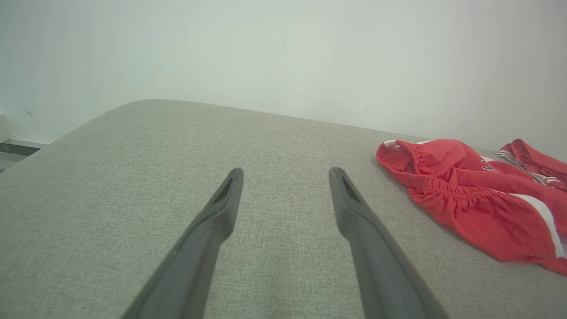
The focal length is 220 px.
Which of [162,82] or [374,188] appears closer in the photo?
[374,188]

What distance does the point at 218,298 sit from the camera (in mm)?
160

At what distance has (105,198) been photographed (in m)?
0.21

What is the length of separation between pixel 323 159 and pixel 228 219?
0.24 meters

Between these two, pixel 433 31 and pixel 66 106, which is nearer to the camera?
pixel 433 31

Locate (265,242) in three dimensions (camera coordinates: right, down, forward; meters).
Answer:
(-0.017, 0.068, 0.199)

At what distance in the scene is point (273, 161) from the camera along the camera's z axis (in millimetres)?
292

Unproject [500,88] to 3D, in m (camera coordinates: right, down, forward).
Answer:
(0.627, -0.232, 0.585)

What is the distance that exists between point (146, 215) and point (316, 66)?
0.53 m

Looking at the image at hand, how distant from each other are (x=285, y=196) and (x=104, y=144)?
26.2 centimetres

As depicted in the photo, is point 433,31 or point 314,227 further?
point 433,31

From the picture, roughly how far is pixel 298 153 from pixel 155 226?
0.660ft

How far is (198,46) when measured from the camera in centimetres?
53.9

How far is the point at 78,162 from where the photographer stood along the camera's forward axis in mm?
252

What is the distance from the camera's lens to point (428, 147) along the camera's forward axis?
30.5 centimetres

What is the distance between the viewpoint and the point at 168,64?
561 millimetres

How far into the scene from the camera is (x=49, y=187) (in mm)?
215

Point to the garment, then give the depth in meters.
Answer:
(469,200), 0.231 meters
